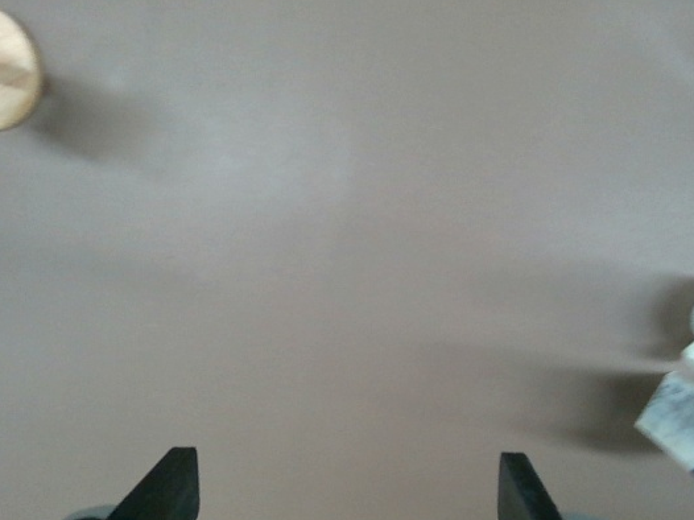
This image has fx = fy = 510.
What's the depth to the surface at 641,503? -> 548 mm
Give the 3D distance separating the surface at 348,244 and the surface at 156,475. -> 440 mm
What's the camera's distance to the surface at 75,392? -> 613 mm
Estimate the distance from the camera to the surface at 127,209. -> 587 mm
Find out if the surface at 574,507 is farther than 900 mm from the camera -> no
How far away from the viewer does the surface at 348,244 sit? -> 561 mm
